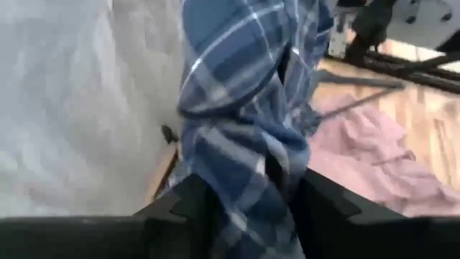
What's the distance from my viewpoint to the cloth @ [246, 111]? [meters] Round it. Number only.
0.08
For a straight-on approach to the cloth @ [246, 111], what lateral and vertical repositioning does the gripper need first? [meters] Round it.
left 0.00 and up 0.03
